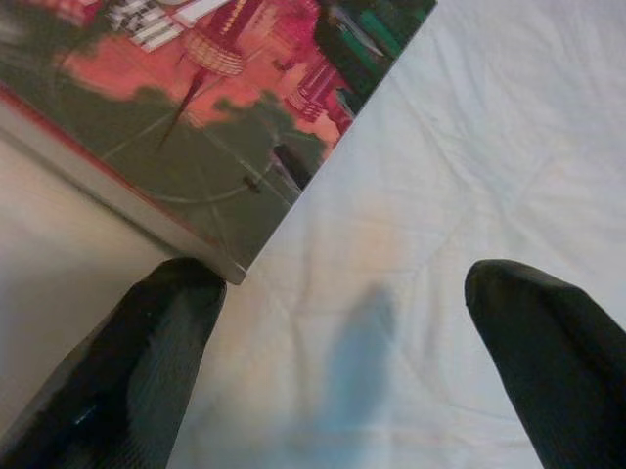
how far the book located at column 197, row 107 from the spot at pixel column 72, row 202
Answer in a sentence.
From the book located at column 197, row 107 to the spot at pixel column 72, row 202 it is 0.036m.

Quick sanity check: the book located at column 197, row 107 more than 0.16m out from the camera? Reply YES or NO.
NO

Let me know the depth of the spot at pixel column 504, row 277. Answer in a sentence.
The distance between the lens and the spot at pixel column 504, row 277 is 0.087m.

camera to the spot at pixel column 488, row 138 distance pls
Answer in a sentence.
From the look of it, the spot at pixel column 488, row 138 is 0.215m from the camera.

What is the distance between the camera and the spot at pixel column 55, row 273? Answer in a sentence.
In this image, the depth of the spot at pixel column 55, row 273 is roughly 0.091m.

